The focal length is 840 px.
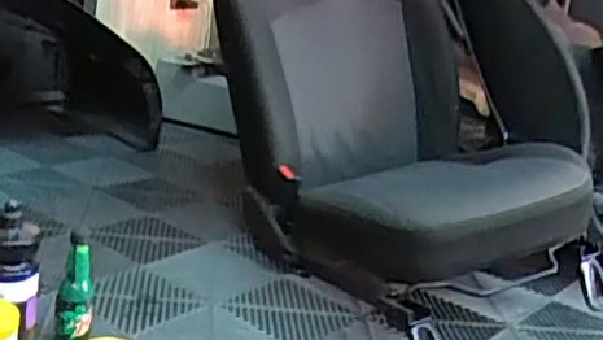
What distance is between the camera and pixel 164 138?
2.21 m

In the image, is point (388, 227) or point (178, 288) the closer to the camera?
point (388, 227)

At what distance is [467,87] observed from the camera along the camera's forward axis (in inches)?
105.75

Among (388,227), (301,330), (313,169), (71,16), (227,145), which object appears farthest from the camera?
(227,145)

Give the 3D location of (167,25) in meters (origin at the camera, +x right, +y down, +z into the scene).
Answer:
(-0.427, -0.462, 2.679)

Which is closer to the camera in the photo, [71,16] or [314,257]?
[314,257]

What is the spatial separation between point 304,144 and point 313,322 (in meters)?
0.36

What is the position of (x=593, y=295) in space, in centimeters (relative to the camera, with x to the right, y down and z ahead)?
(51.7, 22.2, 151.1)

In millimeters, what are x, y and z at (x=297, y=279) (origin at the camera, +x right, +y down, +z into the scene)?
(-7, 204, 1560)

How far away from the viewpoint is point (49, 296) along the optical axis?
1.40 m

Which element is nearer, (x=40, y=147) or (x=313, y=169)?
(x=313, y=169)

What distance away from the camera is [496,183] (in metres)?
1.42

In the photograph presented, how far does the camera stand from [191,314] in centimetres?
141.2

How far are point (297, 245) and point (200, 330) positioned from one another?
28.1cm

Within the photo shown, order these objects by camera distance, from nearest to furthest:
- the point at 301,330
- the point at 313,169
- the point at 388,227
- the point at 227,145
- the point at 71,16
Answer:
the point at 388,227 → the point at 301,330 → the point at 313,169 → the point at 71,16 → the point at 227,145

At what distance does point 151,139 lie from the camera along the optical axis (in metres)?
2.20

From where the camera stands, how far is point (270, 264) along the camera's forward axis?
1.61 meters

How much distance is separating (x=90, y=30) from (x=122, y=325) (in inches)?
32.97

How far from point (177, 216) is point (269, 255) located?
0.902 ft

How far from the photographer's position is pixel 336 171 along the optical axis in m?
1.70

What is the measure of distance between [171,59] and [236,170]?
527mm

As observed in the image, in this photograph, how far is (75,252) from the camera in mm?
1228

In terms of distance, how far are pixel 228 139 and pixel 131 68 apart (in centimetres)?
33.0
